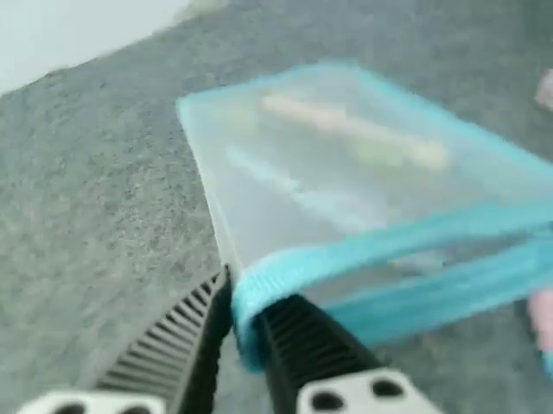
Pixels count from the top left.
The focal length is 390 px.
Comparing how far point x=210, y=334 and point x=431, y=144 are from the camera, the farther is point x=431, y=144.
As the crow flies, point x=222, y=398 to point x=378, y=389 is 0.12 m.
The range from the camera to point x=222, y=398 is 0.18 m.
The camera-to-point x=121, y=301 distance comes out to 0.22 m.
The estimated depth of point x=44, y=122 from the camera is 0.34 m.
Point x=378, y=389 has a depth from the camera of 0.08 m.
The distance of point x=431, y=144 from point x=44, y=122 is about 0.31 m.
